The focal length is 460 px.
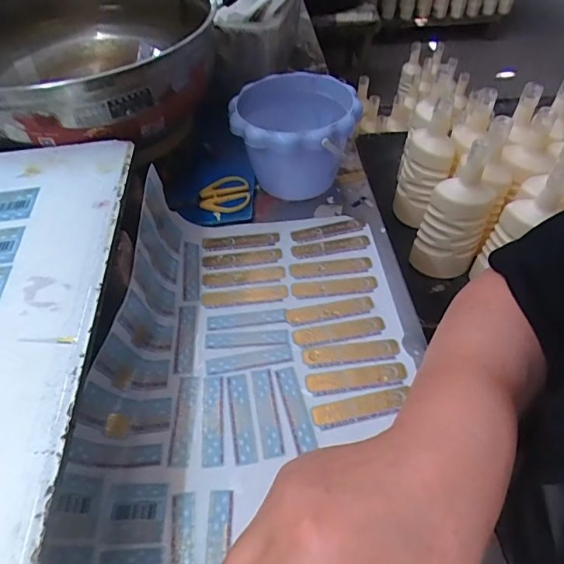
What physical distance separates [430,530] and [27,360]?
10.50 inches

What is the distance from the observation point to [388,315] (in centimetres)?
47.3

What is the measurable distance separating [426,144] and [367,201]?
292mm

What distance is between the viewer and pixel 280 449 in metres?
0.39

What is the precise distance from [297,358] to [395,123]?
4.033 ft

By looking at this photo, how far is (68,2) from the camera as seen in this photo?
1.917 feet

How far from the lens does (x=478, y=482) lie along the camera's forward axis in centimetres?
19.2

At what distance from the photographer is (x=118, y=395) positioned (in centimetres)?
41.3

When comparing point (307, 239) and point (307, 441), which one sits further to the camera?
point (307, 239)

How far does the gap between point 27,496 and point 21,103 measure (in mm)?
353

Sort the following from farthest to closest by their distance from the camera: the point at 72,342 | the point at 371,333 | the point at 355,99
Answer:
the point at 355,99 → the point at 371,333 → the point at 72,342

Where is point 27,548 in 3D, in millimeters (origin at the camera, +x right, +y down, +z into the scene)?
(-132, 138, 238)

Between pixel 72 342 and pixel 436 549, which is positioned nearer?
pixel 436 549

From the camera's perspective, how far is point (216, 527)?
1.158 feet

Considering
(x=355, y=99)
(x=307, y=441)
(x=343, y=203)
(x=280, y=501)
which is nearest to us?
(x=280, y=501)

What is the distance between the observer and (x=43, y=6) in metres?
0.58

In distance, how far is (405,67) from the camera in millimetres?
2034

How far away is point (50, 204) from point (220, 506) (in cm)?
29.8

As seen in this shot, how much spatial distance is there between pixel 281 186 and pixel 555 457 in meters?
0.45

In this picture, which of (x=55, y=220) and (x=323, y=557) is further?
(x=55, y=220)

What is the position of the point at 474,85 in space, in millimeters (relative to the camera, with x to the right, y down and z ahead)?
(689, -706, 1645)

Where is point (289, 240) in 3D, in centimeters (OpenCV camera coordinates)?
(0.9, -5.0, 55.7)

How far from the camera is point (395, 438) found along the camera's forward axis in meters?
0.22
